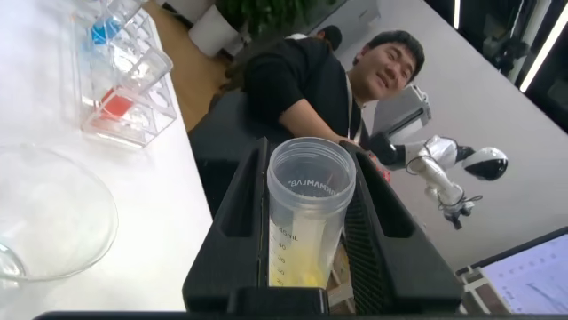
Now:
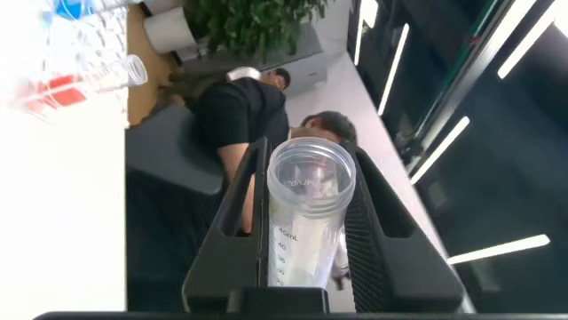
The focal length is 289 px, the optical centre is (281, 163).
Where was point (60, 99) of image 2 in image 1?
[113, 109]
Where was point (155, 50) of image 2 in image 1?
[206, 55]
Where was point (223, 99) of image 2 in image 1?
[266, 67]
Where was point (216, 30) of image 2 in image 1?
[250, 11]
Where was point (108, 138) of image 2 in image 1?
[169, 134]
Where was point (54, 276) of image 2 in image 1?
[154, 256]
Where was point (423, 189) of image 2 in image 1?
[540, 94]
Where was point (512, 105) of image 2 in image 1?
out of view
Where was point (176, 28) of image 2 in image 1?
[216, 27]
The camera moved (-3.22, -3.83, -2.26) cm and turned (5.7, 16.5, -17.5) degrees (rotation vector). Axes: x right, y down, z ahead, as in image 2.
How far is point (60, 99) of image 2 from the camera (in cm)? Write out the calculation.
Match in image 1: (113, 109)
Lens distortion: small
With the camera's turn undone = (113, 109) rotated by (-5.7, -16.5, 17.5) degrees = (11, 57)
Disparity in x = 11 − 60 = -49 px
Pixels from centre = 11 − 281 = -270 px
Depth = (focal length × move right − pixels from centre × move ahead) / disparity = (289 × (-3.22) − (-270) × (-2.26)) / (-49) = (-930.58 − 610.2) / (-49) = -1540.78 / (-49) = 31.4 cm
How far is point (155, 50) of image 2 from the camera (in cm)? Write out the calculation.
Match in image 1: (206, 55)
Lens distortion: small
With the camera's turn undone = (206, 55) rotated by (-5.7, -16.5, 17.5) degrees = (150, 45)
Disparity in x = 150 − 155 = -5 px, too small to triangulate
Depth by eye ≈ 284.5 cm
